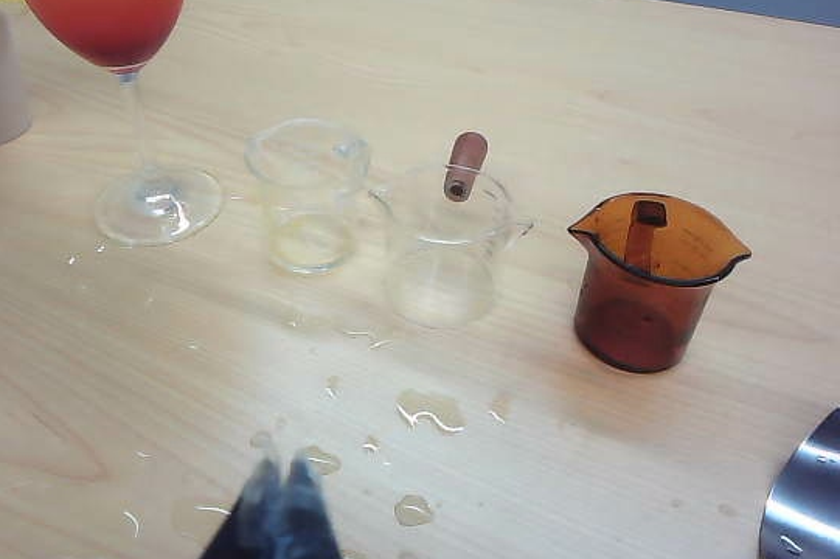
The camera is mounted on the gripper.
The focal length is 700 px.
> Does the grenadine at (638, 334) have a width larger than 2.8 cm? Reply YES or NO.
YES
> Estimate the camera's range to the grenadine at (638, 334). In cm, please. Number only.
30.1
